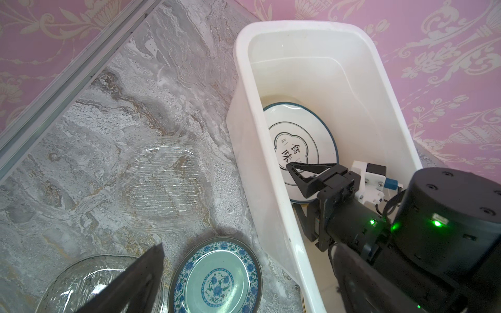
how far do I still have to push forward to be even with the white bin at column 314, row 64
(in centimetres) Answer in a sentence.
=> Projected onto the approach axis, the distance from the fingertips to the white bin at column 314, row 64 comes to 27.1 centimetres.
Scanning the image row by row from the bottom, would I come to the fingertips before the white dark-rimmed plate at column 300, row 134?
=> Yes.
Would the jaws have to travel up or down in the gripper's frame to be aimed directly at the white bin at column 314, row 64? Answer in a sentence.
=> In gripper coordinates, the vertical direction toward the white bin at column 314, row 64 is up.
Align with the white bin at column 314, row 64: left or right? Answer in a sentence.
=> To grasp the white bin at column 314, row 64, the jaws have to slide right.
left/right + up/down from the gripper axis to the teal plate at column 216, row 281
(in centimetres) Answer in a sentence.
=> To center the teal plate at column 216, row 281 on the tool axis, the gripper moves 5.2 centimetres left and 22.7 centimetres down.
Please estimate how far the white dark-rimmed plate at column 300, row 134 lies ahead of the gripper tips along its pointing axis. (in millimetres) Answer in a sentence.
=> Along the gripper's pointing direction, the white dark-rimmed plate at column 300, row 134 lies ahead of the fingertips by 270 millimetres.
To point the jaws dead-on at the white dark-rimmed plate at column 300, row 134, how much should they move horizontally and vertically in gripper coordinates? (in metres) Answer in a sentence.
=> Aligning the claw with the white dark-rimmed plate at column 300, row 134 in the gripper's own frame takes 0.108 metres right and 0.038 metres down.
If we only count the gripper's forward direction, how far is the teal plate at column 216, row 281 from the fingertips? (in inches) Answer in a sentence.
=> The remaining forward travel before the fingers are even with the teal plate at column 216, row 281 is 4.5 inches.
